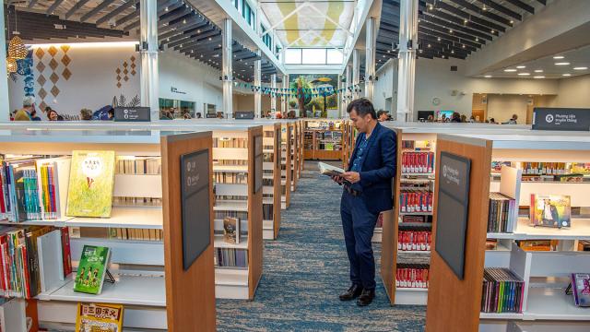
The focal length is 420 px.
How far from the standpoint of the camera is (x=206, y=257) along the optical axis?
2.61 m

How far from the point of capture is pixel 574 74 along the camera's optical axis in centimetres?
1888

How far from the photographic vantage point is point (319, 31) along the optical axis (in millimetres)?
30406

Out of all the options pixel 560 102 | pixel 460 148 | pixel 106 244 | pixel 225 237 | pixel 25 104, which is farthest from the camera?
pixel 560 102

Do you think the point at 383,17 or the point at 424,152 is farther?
the point at 383,17

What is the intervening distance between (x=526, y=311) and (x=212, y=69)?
2672cm

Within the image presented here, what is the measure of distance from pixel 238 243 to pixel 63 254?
1.68 meters

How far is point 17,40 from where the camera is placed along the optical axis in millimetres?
9992

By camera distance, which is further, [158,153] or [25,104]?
[25,104]

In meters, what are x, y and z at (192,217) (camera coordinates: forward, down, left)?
(2.28, 0.27, 0.55)

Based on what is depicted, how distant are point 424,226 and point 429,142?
2.20 meters

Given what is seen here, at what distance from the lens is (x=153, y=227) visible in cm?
239

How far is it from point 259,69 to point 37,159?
22750 millimetres

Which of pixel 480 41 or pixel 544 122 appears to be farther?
pixel 480 41

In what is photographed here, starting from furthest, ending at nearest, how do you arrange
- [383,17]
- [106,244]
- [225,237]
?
[383,17] > [225,237] > [106,244]

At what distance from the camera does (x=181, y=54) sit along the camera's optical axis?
2075 centimetres

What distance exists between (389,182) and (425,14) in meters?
12.3

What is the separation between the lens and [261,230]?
15.2 ft

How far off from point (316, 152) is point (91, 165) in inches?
577

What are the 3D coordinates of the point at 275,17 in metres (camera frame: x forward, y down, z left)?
(26.94, -9.46, 1.26)

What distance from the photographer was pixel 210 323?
108 inches

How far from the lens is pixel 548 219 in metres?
2.59

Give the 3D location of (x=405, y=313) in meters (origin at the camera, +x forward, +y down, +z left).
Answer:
(3.84, 1.33, -1.00)
